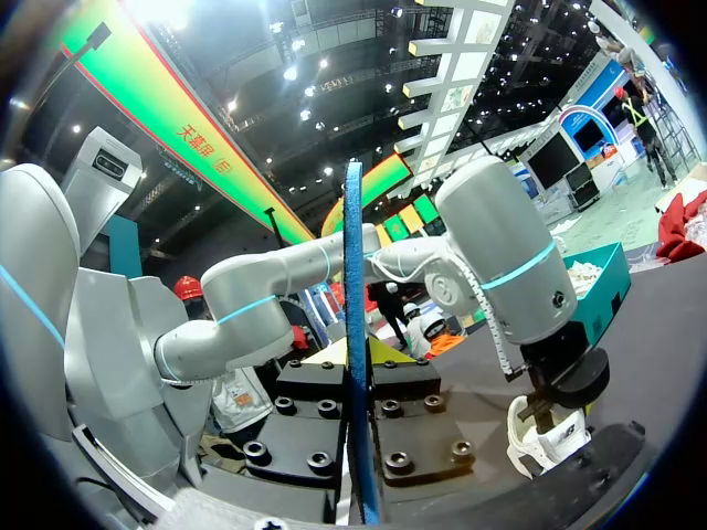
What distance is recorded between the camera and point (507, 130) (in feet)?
24.104

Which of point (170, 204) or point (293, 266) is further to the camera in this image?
point (170, 204)

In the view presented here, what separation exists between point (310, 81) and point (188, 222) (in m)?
5.504

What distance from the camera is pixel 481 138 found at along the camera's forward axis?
25.107ft

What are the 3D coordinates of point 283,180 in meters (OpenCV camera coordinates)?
(-2.340, -2.385, 7.013)

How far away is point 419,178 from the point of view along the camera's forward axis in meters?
8.452

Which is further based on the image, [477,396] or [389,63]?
[389,63]

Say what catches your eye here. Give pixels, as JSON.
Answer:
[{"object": "insole", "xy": [354, 332]}]

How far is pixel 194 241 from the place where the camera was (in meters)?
6.854

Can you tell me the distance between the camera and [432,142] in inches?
294.53

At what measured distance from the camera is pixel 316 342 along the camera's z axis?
8.747 ft

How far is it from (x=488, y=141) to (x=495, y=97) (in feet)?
6.442

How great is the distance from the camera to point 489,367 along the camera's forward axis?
0.572 m

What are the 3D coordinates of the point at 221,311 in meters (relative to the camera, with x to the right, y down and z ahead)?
(-0.223, 0.094, 0.334)

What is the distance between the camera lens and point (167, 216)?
527.3 centimetres

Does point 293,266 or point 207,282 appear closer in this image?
point 207,282

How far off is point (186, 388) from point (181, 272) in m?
8.141

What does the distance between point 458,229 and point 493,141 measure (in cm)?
1029.7
